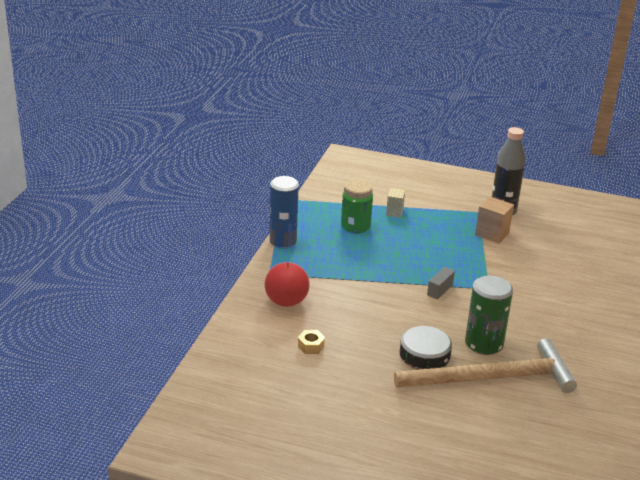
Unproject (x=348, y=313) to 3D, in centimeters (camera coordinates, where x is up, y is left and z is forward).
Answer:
(-13.0, -5.0, 184.0)

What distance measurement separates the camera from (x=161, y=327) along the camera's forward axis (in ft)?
9.622

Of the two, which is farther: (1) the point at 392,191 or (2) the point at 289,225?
(1) the point at 392,191

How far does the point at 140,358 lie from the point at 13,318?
41.1 centimetres

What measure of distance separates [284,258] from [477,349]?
1.405 feet

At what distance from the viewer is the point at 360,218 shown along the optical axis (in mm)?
2041

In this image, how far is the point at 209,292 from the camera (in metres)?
3.086

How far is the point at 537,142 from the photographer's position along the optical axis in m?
4.025

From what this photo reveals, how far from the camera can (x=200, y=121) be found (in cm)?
405.4

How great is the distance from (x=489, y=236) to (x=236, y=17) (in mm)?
3243

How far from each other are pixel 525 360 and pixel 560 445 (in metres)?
0.177

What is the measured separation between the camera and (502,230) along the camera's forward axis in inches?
80.51

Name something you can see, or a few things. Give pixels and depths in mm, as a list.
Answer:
- bottle (510, 169): 2093 mm

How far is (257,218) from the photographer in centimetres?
345.6

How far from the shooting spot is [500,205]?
204.9cm

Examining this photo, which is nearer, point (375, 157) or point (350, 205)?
point (350, 205)

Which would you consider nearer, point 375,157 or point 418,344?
point 418,344

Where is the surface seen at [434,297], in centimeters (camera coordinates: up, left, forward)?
(-10.4, -20.7, 188.6)
